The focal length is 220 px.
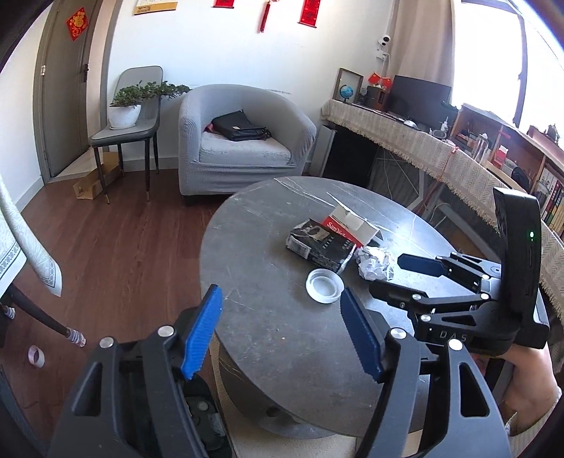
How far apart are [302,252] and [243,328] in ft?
0.38

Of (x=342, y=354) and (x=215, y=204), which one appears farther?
(x=215, y=204)

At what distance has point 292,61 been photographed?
1.24 m

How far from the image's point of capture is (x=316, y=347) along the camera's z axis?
6.83 inches

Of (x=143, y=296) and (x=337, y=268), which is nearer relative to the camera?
(x=337, y=268)

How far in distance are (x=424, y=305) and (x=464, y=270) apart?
7.8 cm

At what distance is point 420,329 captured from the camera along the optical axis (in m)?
0.11

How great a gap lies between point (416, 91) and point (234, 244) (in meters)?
1.75

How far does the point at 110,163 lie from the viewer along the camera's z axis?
1212mm

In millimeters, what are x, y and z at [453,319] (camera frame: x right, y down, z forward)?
(116, 57, 101)

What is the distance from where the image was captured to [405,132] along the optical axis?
3.018 ft

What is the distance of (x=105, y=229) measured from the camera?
88.3 cm

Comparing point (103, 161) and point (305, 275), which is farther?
point (103, 161)

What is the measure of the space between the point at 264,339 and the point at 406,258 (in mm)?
165

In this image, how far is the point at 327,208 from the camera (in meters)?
0.38

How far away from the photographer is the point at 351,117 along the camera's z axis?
51.69 inches

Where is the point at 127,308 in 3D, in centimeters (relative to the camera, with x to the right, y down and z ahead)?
(-56.9, 27.9, 62.3)

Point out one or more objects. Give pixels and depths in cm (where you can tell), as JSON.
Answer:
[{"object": "potted plant", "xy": [127, 105], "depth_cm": 80.2}, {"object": "dark trash bin", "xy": [204, 416]}, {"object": "grey armchair", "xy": [243, 141], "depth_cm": 114.9}, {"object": "black packet", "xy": [321, 243], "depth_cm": 25.7}, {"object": "torn red-and-white carton", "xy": [347, 223], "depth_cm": 30.3}, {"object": "round grey marble table", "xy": [268, 345], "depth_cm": 16.8}]
